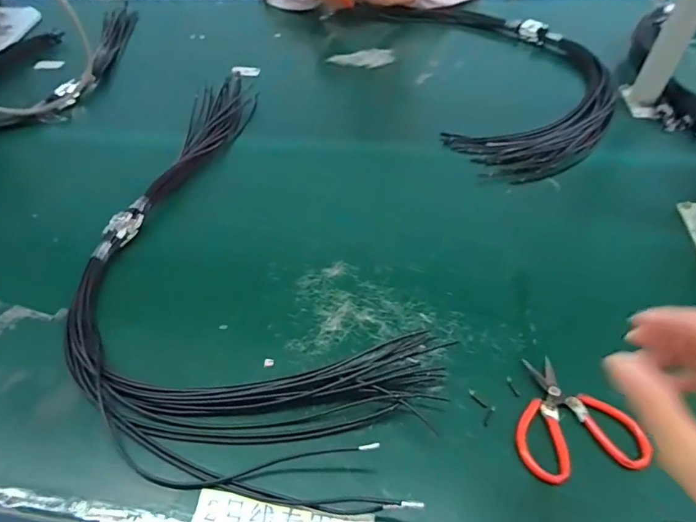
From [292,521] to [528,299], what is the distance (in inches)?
14.28

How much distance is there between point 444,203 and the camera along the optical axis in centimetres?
69.7

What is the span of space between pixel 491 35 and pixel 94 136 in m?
0.858

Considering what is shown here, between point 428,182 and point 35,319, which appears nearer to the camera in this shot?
point 35,319

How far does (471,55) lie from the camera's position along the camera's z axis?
1103 millimetres

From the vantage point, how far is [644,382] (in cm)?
25.0

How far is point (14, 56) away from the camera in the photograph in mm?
1026

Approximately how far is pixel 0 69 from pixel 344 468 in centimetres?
114.7

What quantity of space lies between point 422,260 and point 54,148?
0.738 metres

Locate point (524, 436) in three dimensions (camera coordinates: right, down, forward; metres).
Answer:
(0.161, 0.165, 0.436)

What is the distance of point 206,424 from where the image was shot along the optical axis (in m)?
0.431

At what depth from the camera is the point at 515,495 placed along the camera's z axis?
16.00 inches

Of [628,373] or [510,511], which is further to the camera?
[510,511]

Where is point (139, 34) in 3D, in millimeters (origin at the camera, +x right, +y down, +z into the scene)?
(-504, -537, 1136)

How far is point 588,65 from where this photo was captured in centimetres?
97.2

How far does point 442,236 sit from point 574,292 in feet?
0.557

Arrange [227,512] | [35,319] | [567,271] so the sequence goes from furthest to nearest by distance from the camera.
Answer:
[567,271], [35,319], [227,512]

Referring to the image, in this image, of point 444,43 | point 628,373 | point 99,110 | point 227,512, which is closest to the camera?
point 628,373

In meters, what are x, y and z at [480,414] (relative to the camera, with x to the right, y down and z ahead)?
(0.126, 0.151, 0.453)

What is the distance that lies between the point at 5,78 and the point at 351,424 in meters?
1.105

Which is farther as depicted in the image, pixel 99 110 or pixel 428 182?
pixel 99 110

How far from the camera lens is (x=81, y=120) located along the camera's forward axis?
917mm

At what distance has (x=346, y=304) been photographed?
1.791 ft
